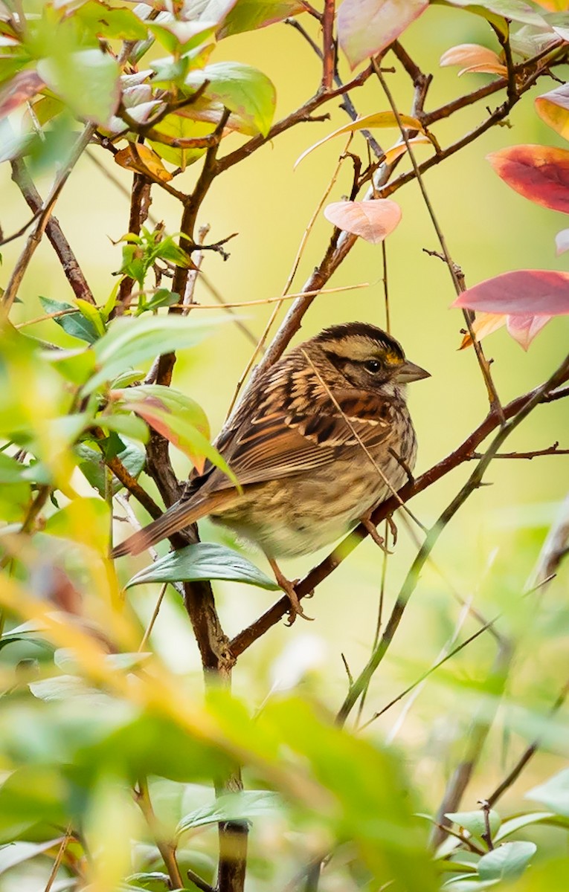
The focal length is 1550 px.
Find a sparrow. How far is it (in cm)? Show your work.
Position in the image: (305, 447)
Opposite edges: (112, 554), (404, 354)
Span in the image = sqrt((404 - 112)^2 + (554 - 354)^2) = 354 px
True span ≈ 13.8 cm
Depth = focal length * true span / span in the image = 1550 * 13.8 / 354 = 60.4 cm
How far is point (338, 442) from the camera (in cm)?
60.7
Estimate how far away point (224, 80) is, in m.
0.337
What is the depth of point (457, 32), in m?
0.467
